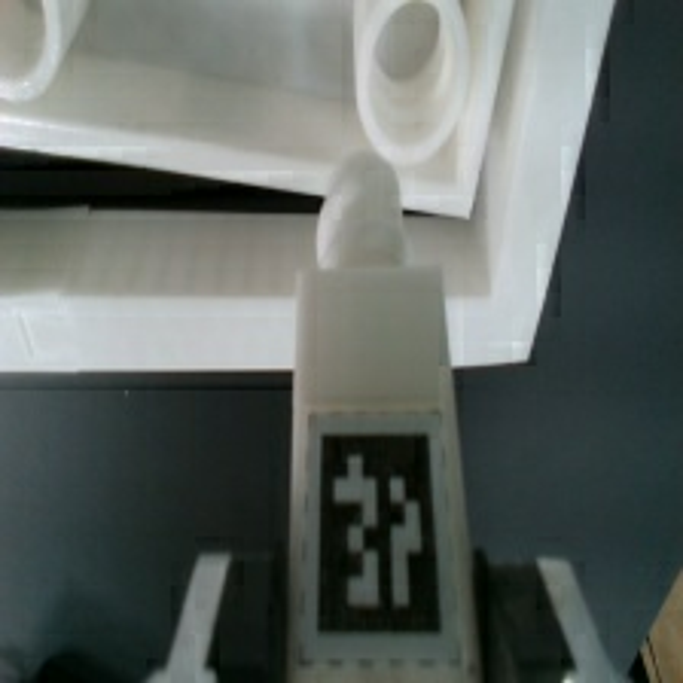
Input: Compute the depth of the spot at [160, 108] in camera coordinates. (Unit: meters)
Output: It's roughly 0.153 metres from the lens.
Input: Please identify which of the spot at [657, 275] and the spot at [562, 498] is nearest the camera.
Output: The spot at [657, 275], I think.
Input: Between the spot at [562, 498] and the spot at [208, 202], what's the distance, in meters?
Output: 0.212 metres or so.
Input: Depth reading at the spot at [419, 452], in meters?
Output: Roughly 0.081 metres.
